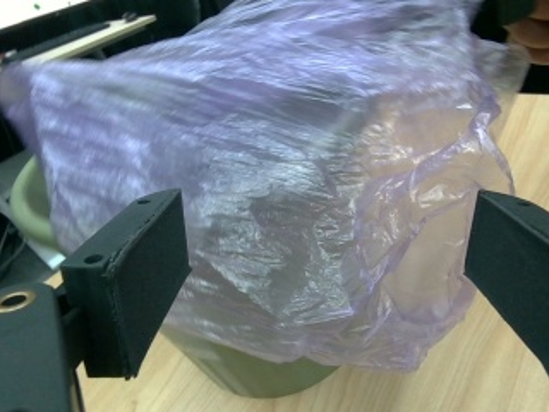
How far is pixel x=7, y=127 from where the picture was taken? Roughly is fine.
1.8 meters.
Which sits closer to the camera, the bowl located at x=277, y=381 or pixel x=146, y=26, in this frame?
The bowl located at x=277, y=381.
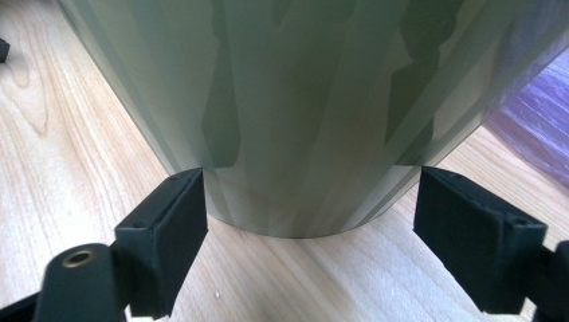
How far is the purple bag located at x=533, y=128 from where the picture was taken? Roughly is fine.
0.2 meters.
Which sits closer to the camera, the bin located at x=302, y=121 or pixel x=263, y=286, in this frame?
The bin located at x=302, y=121.
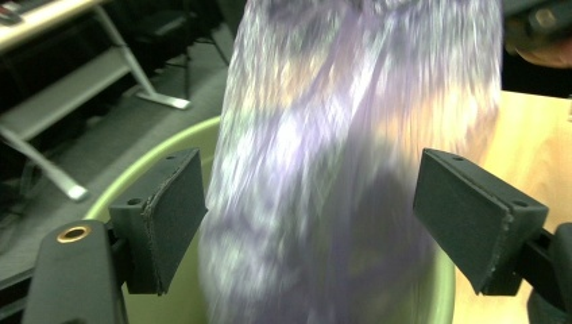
How far is pixel x=37, y=99 from where the picture was taken? Roughly is fine.
1.5 meters.
Which sits closer to the camera, the bag located at x=351, y=154 or pixel x=35, y=88, in this frame?
The bag located at x=351, y=154.
